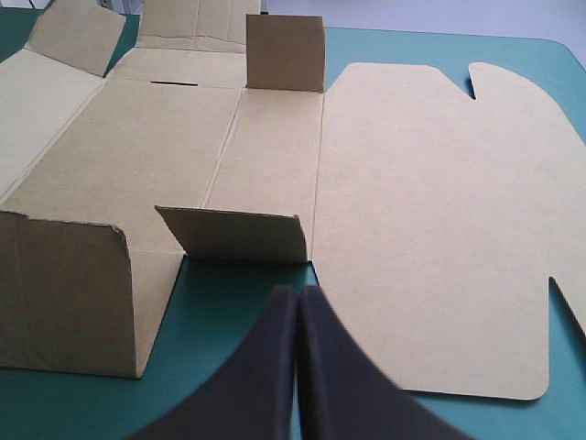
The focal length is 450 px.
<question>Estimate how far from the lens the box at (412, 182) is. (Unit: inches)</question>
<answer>16.9 in</answer>
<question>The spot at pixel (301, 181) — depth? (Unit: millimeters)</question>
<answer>427 mm</answer>
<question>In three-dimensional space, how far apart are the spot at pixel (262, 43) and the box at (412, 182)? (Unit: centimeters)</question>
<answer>23.5 cm</answer>
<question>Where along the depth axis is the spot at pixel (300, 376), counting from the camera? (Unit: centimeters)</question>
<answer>9.8 cm</answer>
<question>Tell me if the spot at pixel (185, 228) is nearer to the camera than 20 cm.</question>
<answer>Nope</answer>
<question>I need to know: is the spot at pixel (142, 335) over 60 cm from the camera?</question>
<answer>Nope</answer>
